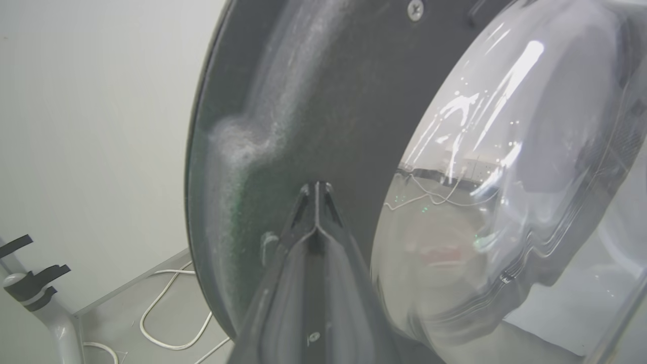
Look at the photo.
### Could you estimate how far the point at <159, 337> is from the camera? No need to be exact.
64cm.

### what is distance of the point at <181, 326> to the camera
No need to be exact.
66cm.

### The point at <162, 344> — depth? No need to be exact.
63cm.

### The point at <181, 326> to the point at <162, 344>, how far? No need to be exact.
6cm.

